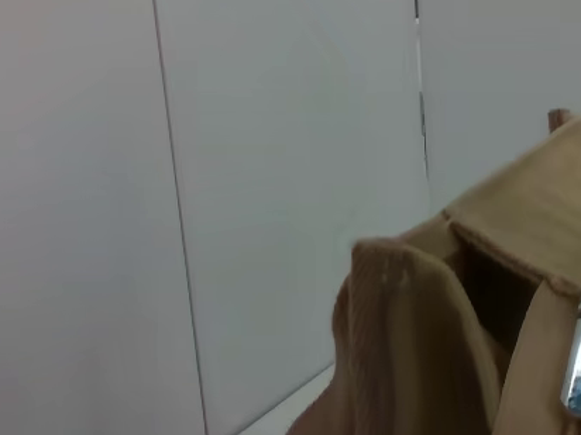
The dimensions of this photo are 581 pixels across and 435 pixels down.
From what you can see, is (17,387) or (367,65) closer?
(17,387)

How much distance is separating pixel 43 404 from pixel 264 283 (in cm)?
22.8

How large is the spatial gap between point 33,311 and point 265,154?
0.248 m

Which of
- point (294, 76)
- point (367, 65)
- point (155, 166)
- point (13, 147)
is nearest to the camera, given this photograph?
point (13, 147)

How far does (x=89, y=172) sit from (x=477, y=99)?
491 mm

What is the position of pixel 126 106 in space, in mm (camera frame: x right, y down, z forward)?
(-102, -69, 533)

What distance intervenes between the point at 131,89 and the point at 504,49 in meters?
0.452

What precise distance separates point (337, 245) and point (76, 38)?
34.7 centimetres

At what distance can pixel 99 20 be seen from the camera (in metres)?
0.511

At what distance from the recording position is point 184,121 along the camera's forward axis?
582mm

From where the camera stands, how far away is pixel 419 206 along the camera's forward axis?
0.920 metres

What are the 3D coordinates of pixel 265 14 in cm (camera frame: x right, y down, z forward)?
(-1.9, -15.5, 65.8)

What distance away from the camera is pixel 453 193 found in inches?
36.21

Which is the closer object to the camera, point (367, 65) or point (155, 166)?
point (155, 166)

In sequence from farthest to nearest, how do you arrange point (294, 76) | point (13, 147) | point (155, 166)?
point (294, 76) > point (155, 166) > point (13, 147)

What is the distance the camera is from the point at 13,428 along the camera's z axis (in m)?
0.473

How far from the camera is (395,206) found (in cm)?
86.9

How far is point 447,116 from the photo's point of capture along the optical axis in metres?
0.899

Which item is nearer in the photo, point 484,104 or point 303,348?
point 303,348

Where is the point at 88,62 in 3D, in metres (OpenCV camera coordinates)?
(-0.118, -0.091, 0.505)

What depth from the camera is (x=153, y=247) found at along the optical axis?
1.839 ft

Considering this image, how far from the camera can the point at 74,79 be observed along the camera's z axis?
49.6 centimetres

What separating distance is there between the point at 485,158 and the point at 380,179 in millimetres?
129
